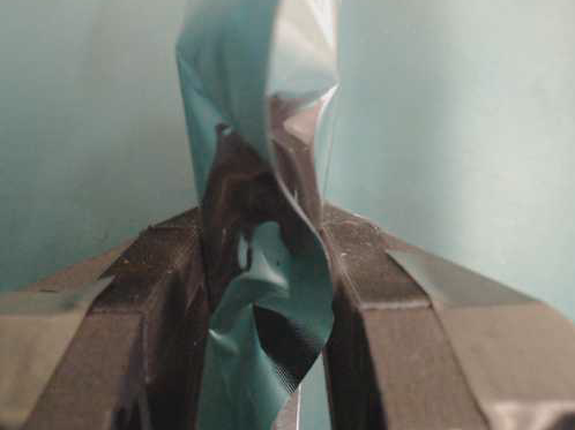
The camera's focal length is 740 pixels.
what depth is the point at (54, 2) at
[inches]
8.8 inches.
Pick the nearer of the point at (67, 173) and the point at (484, 36).
The point at (67, 173).
In this picture, how far from the camera is the point at (397, 208)? [inches]
7.7 inches.
